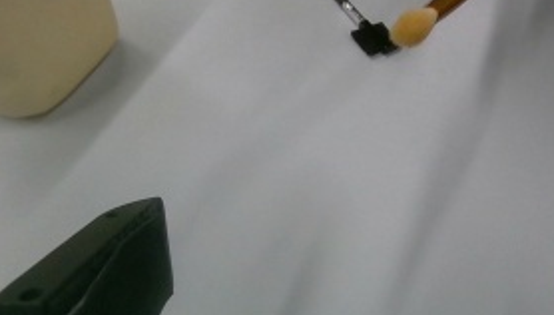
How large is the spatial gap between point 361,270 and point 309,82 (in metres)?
0.115

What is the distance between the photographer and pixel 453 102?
24.7 centimetres

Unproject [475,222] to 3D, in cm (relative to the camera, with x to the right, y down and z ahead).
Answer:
(9.8, 3.2, 20.3)

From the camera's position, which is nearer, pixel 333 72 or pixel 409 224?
pixel 409 224

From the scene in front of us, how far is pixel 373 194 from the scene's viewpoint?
0.212 metres

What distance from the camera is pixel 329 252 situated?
0.641 ft

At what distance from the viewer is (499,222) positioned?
0.203m

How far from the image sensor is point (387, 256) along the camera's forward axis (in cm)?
19.4

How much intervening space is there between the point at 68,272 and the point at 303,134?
0.574 ft

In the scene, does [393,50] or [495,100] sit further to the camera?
[393,50]

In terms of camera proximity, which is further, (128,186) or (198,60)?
(198,60)

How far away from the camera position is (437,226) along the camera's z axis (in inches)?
7.97

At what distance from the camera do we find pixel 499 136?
0.766 feet

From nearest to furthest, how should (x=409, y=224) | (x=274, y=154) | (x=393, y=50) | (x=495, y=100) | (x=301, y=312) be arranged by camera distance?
1. (x=301, y=312)
2. (x=409, y=224)
3. (x=274, y=154)
4. (x=495, y=100)
5. (x=393, y=50)

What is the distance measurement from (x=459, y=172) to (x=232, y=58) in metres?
0.145

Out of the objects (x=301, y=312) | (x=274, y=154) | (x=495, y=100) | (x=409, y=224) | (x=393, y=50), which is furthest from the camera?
(x=393, y=50)

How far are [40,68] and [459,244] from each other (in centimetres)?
21.3

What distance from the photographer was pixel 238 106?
0.243 m

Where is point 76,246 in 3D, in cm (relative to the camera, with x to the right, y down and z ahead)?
(-3.3, 1.5, 7.4)

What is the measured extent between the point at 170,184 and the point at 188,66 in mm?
78

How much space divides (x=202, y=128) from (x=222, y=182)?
0.035 m

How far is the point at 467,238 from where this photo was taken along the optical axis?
199 mm

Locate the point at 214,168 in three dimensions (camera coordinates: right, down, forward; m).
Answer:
(-0.030, 0.006, 0.221)
